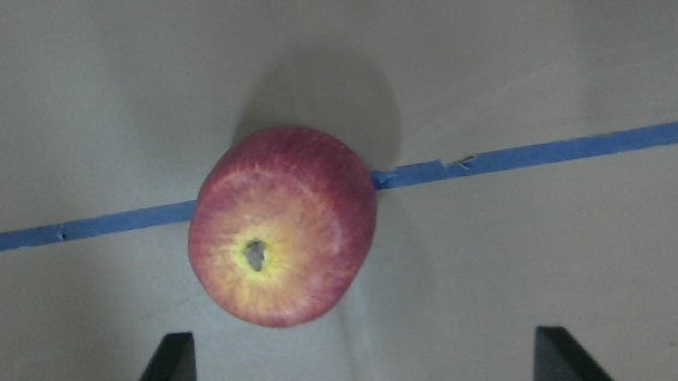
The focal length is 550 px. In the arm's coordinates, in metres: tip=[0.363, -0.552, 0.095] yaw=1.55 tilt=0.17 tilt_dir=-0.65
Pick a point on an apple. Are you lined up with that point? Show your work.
Apple: at (284, 219)
Going straight down, the gripper lands at: (365, 270)
Offset right in the picture ≈ -0.029 m
Offset up in the picture ≈ 0.021 m
Picture right, in the arm's axes = (cos(yaw), sin(yaw)) = (cos(1.55), sin(1.55)) = (0.021, 1.000)
Picture up, in the arm's axes = (-sin(yaw), cos(yaw)) = (-1.000, 0.021)
Move = offset right × picture right + offset up × picture up = -0.029 × (0.021, 1.000) + 0.021 × (-1.000, 0.021) = (-0.022, -0.029) m
Target = tip + move = (0.363, -0.552) + (-0.022, -0.029) = (0.341, -0.581) m
Length of the move = √((-0.022)² + (-0.029)²) = 0.036 m
Lined up (within 0.02 m)? 0.036 ≥ 0.02, so no
